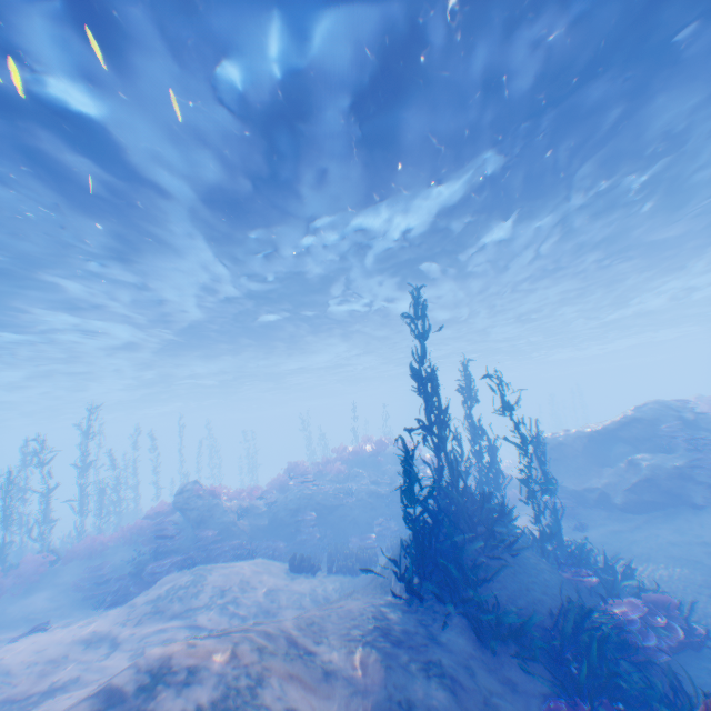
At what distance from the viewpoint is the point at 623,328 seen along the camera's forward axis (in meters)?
39.9

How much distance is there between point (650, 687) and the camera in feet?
19.6

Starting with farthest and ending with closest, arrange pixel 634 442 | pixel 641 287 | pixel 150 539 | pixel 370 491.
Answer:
pixel 641 287 > pixel 370 491 > pixel 634 442 > pixel 150 539

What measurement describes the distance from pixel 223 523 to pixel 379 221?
13.9 m

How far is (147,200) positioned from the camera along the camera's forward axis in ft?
36.1

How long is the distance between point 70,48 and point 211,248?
7.41 meters

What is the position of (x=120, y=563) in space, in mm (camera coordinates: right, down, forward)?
(-9754, 8647, 14758)

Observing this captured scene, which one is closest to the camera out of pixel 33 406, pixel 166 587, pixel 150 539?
pixel 166 587

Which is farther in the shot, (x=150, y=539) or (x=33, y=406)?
(x=33, y=406)

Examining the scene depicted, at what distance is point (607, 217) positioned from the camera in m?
15.5

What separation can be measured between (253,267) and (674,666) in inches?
680

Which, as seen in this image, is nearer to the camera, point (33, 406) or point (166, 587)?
point (166, 587)

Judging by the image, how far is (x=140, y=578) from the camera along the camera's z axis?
12.3m

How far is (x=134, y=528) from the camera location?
1595 cm

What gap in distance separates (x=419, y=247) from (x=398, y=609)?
537 inches

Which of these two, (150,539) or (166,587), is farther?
(150,539)

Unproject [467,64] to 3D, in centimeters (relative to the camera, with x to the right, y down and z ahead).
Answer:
(254, -661, 809)

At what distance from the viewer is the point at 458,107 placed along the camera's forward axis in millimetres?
9141

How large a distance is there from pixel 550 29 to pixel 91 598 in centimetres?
2199

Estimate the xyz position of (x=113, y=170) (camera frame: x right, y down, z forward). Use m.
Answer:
(-6.61, -5.06, 9.73)

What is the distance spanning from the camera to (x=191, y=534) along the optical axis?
1580 cm

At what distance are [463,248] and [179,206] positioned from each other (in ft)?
39.1

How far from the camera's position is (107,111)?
8.09m
